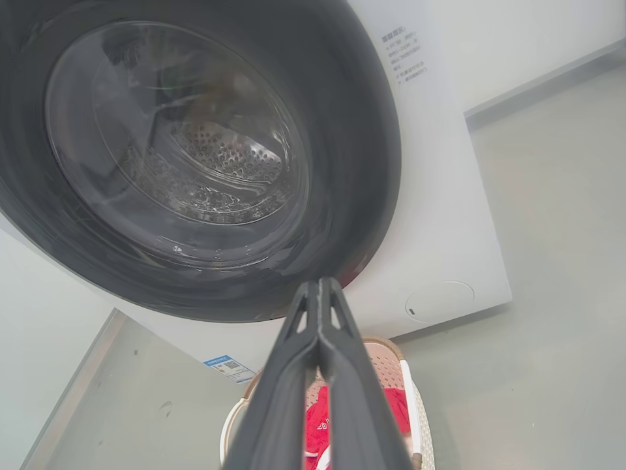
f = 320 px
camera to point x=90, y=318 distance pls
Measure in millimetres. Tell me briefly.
In this image, the depth of point x=90, y=318 is roughly 1134 mm.
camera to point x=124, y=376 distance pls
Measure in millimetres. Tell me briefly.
In this image, the depth of point x=124, y=376 is roughly 955 mm.
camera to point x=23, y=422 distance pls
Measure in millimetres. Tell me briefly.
In this image, the depth of point x=23, y=422 is roughly 867 mm.
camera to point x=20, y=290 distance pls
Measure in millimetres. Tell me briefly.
In this image, the depth of point x=20, y=290 is roughly 951 mm.
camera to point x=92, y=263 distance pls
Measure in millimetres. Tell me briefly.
In this image, the depth of point x=92, y=263 is roughly 405 mm.
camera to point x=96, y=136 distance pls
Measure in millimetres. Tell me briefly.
In this image, the depth of point x=96, y=136 is roughly 375 mm.
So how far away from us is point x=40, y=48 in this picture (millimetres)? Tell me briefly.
In camera coordinates, point x=40, y=48 has a depth of 290 mm.
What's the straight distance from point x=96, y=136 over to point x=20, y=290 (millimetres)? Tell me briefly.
The distance separating point x=96, y=136 and point x=20, y=290 is roughly 911 mm.
